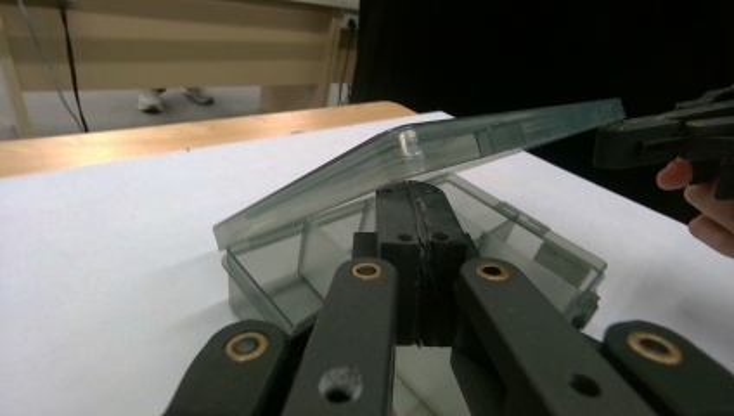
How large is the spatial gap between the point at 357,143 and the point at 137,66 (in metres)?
1.248

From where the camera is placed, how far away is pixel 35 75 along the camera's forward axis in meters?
1.132

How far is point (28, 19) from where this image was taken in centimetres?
105.9

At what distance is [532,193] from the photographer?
41.1 cm

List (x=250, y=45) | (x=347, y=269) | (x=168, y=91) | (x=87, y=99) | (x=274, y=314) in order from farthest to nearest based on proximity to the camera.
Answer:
(x=168, y=91) → (x=87, y=99) → (x=250, y=45) → (x=274, y=314) → (x=347, y=269)

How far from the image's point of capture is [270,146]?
37.4 centimetres

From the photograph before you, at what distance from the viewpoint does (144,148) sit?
362mm

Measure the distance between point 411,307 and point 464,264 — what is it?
15 mm

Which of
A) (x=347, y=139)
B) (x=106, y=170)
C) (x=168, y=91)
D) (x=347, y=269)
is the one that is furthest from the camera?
(x=168, y=91)

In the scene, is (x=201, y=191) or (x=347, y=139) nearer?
(x=201, y=191)

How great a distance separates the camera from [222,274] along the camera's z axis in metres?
0.222

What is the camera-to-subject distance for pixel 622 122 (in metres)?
0.211

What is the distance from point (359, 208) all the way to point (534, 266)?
0.363 feet

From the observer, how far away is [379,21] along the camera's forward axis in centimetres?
136.3

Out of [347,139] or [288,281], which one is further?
[347,139]

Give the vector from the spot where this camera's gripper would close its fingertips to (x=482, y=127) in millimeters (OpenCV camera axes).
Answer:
(22, -24, -9)

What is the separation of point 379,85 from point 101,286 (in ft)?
4.469

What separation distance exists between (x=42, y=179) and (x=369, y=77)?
4.360ft

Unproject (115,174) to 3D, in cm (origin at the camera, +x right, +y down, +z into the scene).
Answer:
(-19.0, -2.6, 28.1)

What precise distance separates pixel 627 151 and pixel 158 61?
59.66 inches

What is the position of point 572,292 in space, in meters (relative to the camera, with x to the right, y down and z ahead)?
(0.114, 0.046, 0.207)

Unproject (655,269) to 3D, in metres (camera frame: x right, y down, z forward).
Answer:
(0.254, 0.054, 0.328)

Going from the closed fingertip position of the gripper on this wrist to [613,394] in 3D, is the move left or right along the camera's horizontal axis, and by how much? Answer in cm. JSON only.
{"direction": "right", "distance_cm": 2.0}

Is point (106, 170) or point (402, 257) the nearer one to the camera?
point (402, 257)

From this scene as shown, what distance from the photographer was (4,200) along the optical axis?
0.771 feet

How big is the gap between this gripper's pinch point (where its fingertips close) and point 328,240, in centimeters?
9.6

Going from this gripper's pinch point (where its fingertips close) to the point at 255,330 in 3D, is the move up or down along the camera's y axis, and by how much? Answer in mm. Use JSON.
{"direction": "down", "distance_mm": 18}
